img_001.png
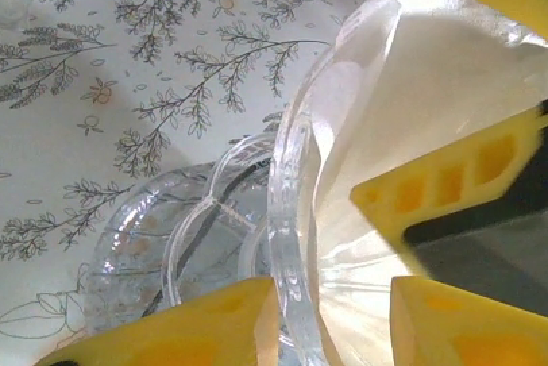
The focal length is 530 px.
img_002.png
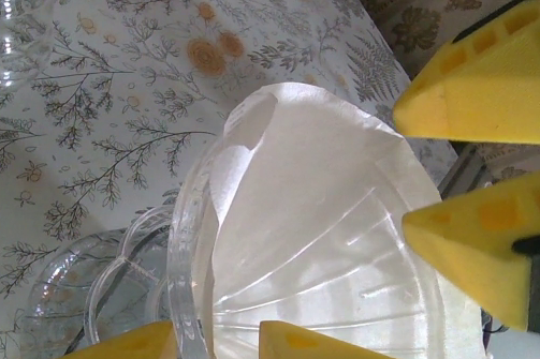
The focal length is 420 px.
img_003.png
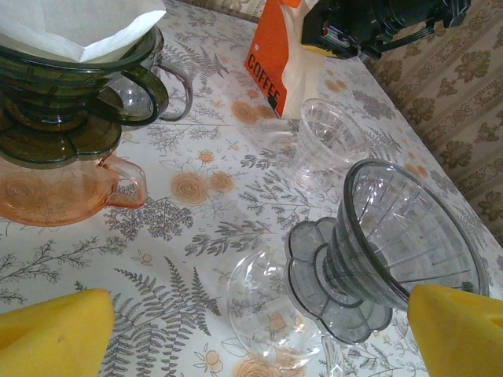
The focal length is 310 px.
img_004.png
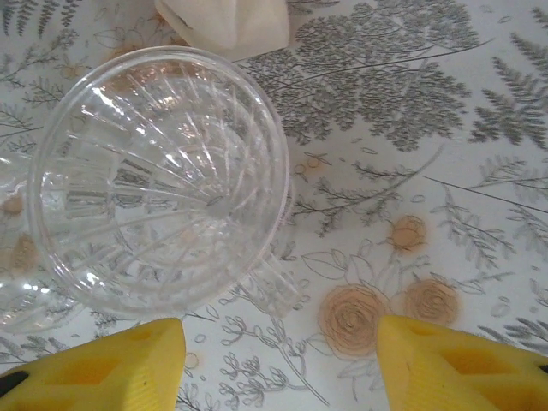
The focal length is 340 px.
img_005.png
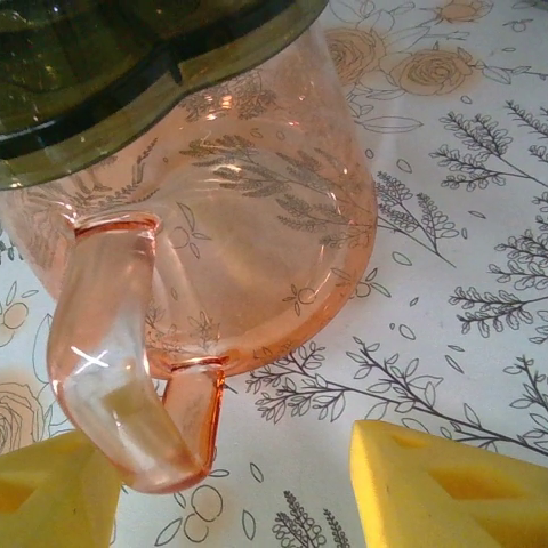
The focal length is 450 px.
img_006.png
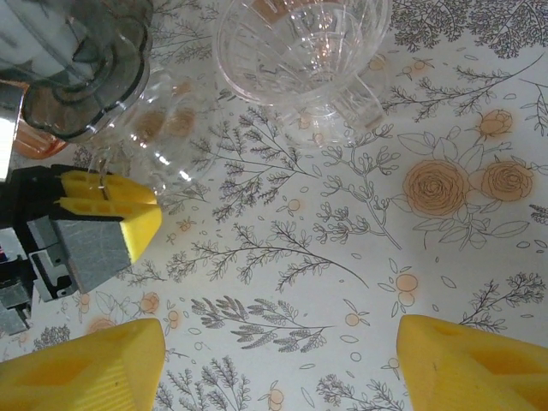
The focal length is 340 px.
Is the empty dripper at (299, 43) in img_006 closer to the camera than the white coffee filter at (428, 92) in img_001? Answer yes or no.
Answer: no
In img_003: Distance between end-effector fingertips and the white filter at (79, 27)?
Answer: 18.8 centimeters
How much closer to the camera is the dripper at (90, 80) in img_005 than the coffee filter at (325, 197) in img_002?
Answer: 9.3 centimeters
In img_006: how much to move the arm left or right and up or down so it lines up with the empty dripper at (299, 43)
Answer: right by 2.0 centimeters, then up by 7.7 centimeters
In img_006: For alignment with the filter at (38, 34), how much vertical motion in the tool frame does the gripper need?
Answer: up by 7.9 centimeters
